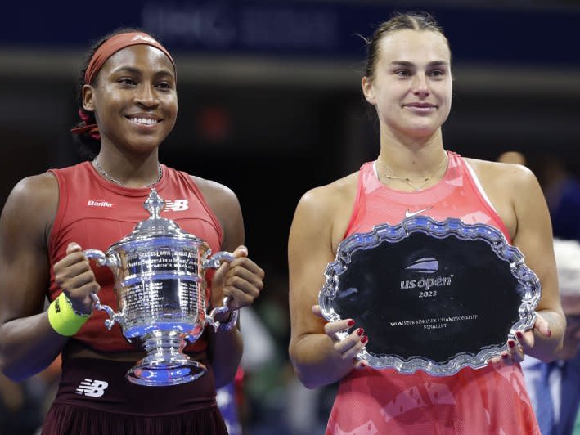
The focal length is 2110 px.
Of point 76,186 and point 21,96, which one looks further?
point 21,96

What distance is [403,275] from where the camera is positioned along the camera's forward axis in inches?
184

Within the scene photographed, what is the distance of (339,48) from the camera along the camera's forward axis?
17346 mm

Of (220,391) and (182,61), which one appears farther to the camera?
(182,61)

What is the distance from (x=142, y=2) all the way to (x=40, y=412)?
5.85m

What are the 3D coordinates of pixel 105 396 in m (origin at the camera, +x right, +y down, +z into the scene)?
(-0.43, 0.42, 4.91)

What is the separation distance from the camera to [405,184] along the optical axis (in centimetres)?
511

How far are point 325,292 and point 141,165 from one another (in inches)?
32.4

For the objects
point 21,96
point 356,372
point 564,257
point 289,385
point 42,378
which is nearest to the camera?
point 356,372

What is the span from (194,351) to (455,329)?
73cm

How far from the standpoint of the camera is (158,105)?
200 inches

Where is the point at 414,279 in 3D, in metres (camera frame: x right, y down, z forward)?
(0.28, 0.14, 4.67)

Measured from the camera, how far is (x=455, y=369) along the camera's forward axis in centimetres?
463

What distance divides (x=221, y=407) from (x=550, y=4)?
469 inches

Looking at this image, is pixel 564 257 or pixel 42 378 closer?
pixel 564 257

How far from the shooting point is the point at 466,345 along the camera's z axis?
465 cm

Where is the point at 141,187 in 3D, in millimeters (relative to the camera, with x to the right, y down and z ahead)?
(-367, -74, 5221)

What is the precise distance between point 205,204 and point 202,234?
0.20 metres

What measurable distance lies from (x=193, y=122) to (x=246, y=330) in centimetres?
643

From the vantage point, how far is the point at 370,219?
495 cm

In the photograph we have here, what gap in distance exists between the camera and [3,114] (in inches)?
734

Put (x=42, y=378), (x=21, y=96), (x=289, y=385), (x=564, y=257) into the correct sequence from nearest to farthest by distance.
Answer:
(x=564, y=257) → (x=42, y=378) → (x=289, y=385) → (x=21, y=96)

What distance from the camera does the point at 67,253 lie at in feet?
15.1
